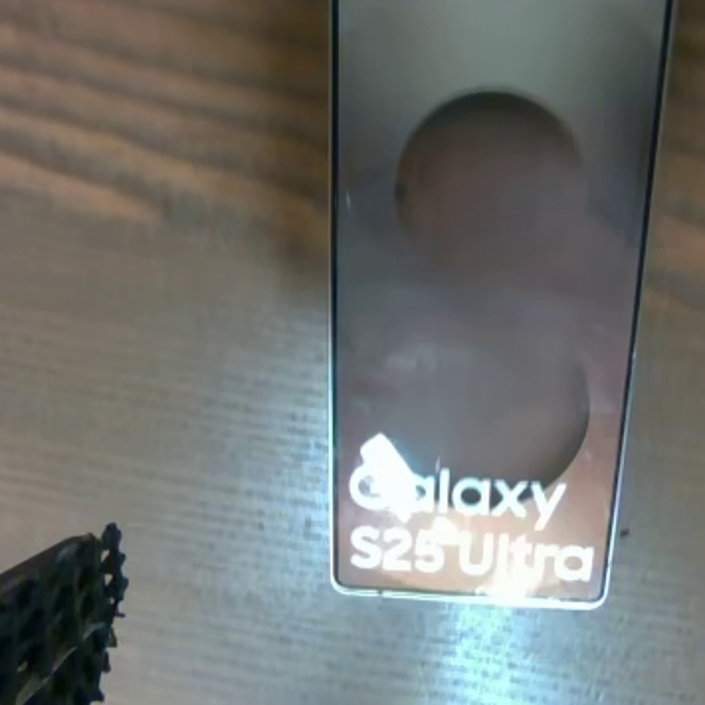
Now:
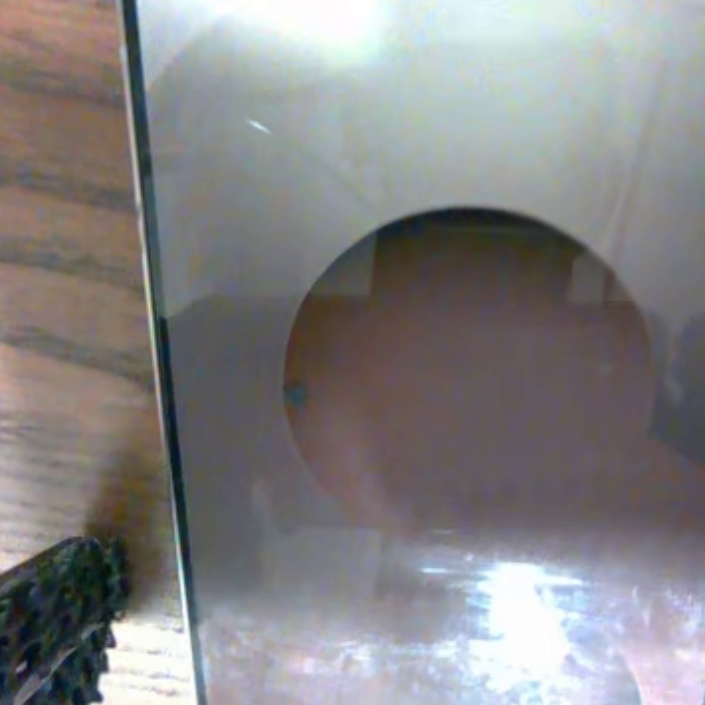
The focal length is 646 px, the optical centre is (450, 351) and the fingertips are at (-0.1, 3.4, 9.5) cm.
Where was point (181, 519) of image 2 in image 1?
[333, 282]
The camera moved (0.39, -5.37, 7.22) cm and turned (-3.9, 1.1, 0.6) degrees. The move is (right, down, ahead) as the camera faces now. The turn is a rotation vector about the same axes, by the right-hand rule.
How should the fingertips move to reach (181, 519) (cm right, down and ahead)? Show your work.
In image 1: (333, 282)
Lens distortion: small
With the camera's turn undone = (333, 282) rotated by (3.9, -1.1, -0.6) degrees = (318, 238)
Disparity in y = 238 - 519 = -281 px
Pixels from centre = 238 - 351 = -113 px
Depth = (focal length * move down - pixels from centre * move ahead) / disparity = (646 * (-5.37) - (-113) * 7.22) / (-281) = (-3469.02 - (-815.86)) / (-281) = -2653.16 / (-281) = 9.4 cm
Right of the camera = (x - centre x) * depth / focal length = (181 - 450) * 9.4 / 646 = -3.9 cm
Down from the camera = (y - centre y) * depth / focal length = (519 - 351) * 9.4 / 646 = 2.4 cm
From the fingertips = (right, down, depth) - fingertips = (-3.9, 2.4, 9.4) - (-0.1, 3.4, 9.5) = (-3.8, -1.0, -0.1) cm
Between the fingers? maybe
